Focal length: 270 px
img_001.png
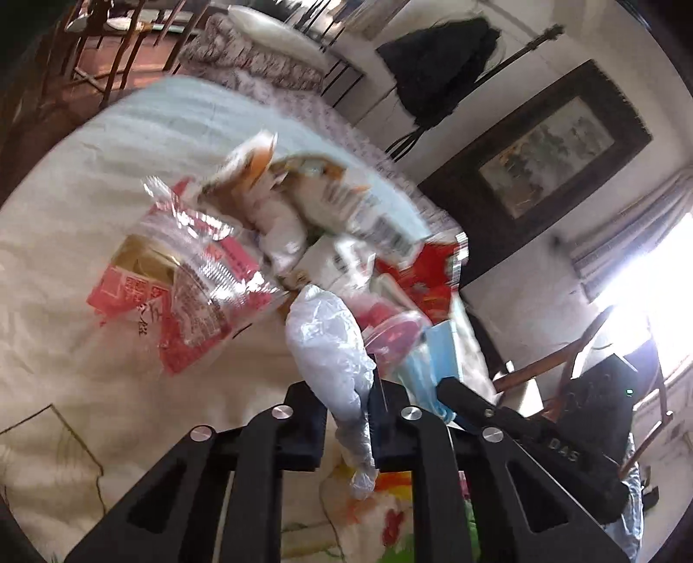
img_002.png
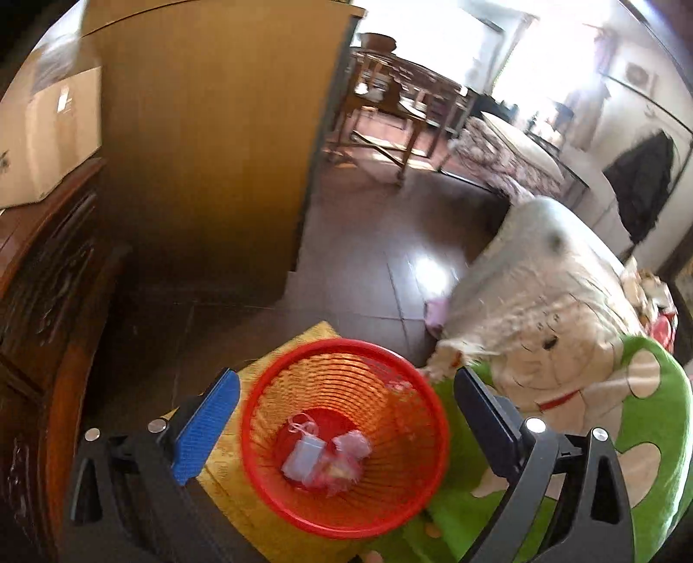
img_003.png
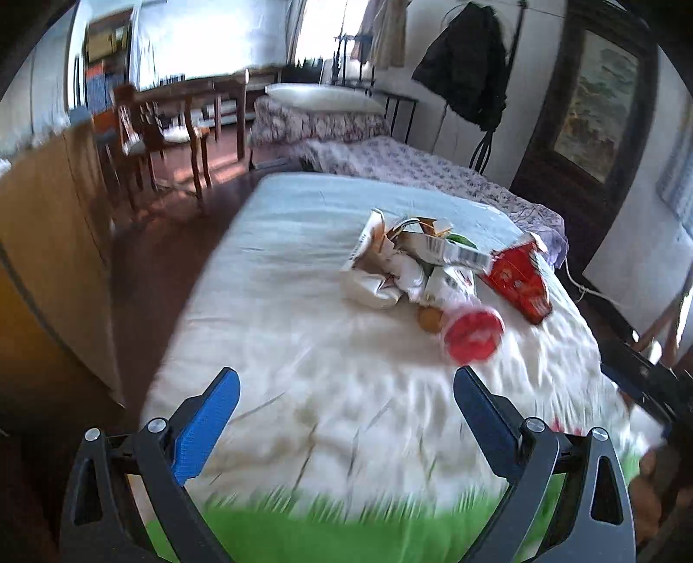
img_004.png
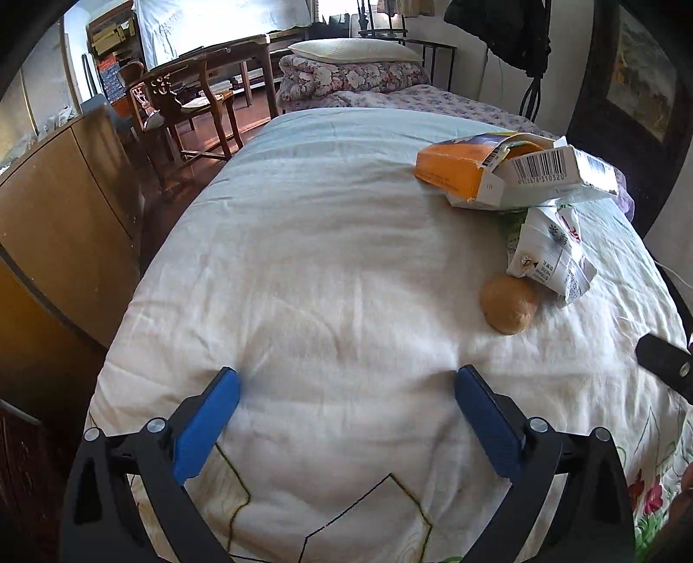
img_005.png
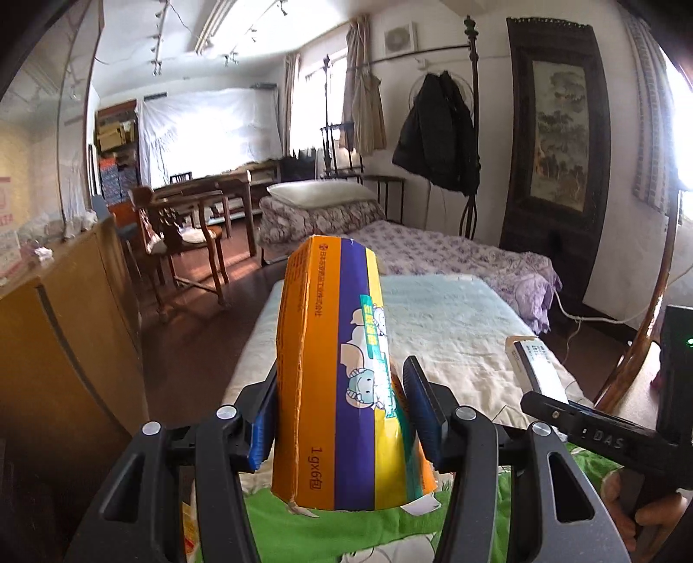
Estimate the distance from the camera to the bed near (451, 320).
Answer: roughly 0.434 meters
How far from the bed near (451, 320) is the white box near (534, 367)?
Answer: roughly 0.257 meters
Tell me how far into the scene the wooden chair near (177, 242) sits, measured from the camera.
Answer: roughly 1.189 meters
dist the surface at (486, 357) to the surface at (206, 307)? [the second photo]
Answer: roughly 0.653 meters
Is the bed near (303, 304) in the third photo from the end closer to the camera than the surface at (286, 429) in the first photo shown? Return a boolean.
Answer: false
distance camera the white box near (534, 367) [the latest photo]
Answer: roughly 0.178 meters
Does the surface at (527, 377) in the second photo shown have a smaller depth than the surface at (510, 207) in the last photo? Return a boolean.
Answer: true
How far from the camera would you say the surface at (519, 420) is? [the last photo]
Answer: roughly 0.239 meters
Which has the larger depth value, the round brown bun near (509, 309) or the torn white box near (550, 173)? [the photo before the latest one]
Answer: the round brown bun
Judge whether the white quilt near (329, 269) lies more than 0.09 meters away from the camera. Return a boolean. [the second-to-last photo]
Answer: true
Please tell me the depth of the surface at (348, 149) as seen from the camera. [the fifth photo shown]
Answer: roughly 2.284 meters
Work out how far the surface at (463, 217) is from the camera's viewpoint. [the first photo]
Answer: roughly 1.280 meters
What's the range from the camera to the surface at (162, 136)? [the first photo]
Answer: roughly 0.143 meters
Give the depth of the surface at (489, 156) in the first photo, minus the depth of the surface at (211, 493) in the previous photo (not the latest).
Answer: 1.044 meters
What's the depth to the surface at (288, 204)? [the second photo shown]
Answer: roughly 0.526 meters
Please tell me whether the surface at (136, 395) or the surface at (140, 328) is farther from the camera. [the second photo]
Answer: the surface at (140, 328)
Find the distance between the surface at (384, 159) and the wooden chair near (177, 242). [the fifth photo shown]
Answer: roughly 1.749 meters
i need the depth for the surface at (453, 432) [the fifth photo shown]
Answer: roughly 0.069 meters
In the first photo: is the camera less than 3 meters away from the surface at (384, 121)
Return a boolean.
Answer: true
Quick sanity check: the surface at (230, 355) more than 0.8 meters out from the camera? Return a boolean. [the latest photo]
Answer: true
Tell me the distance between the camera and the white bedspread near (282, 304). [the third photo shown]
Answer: roughly 0.225 meters
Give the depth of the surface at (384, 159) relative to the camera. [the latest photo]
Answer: roughly 2.077 meters
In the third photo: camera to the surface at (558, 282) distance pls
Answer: roughly 0.321 meters
